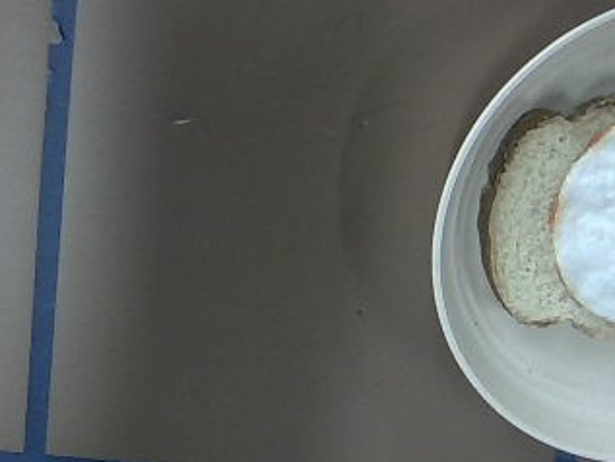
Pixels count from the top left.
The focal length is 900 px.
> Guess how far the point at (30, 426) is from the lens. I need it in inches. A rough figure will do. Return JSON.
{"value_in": 16}
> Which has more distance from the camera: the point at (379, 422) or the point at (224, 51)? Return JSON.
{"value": "point at (379, 422)"}
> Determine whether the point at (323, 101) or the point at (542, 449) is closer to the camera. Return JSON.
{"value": "point at (323, 101)"}
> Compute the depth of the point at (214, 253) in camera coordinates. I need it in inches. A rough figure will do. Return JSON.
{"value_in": 15}
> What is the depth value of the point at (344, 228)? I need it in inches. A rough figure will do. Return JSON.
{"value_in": 15}
